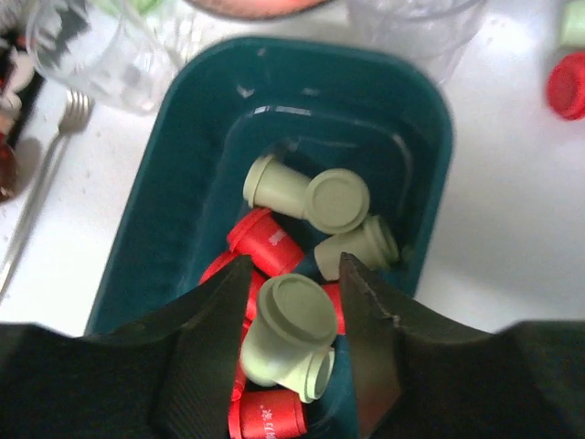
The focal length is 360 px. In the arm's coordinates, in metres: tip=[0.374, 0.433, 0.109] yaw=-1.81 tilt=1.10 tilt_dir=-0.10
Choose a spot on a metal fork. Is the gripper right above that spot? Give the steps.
Metal fork: at (79, 105)
Going straight down, the gripper lands at: (318, 274)
Offset right in the image: about -0.208 m
Offset up in the image: about 0.149 m
Image right, in the arm's axes = (cos(yaw), sin(yaw)) = (cos(-1.81), sin(-1.81)) = (-0.237, -0.972)
Image up, in the arm's axes = (-sin(yaw), cos(yaw)) = (0.972, -0.237)
Move = offset right * image right + offset up * image up = -0.208 * (-0.237, -0.972) + 0.149 * (0.972, -0.237) = (0.194, 0.167) m
Goal = tip + move = (0.374, 0.433) + (0.194, 0.167) = (0.568, 0.600) m
Length of the move = sqrt(0.194^2 + 0.167^2) = 0.256 m
Lined up (within 0.02 m)? 0.256 >= 0.02, so no
